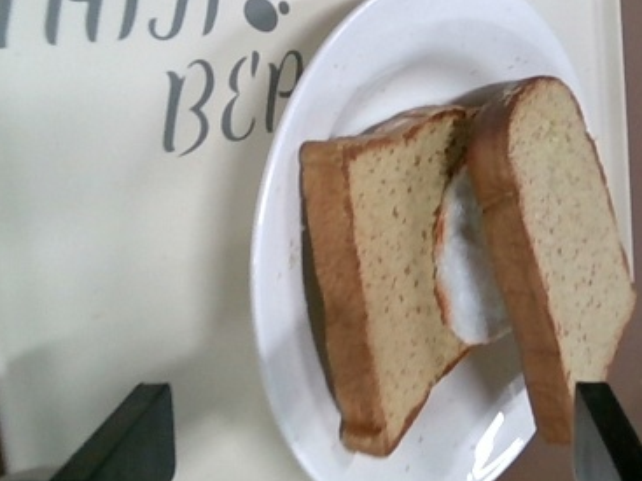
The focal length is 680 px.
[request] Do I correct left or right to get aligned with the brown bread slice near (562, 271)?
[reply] Right.
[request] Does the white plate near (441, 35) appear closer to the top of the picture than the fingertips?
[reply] Yes.
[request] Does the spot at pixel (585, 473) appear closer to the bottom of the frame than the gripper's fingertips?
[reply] Yes.
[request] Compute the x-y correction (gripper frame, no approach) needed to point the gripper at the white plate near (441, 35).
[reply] Right 2.0 cm; up 9.6 cm.
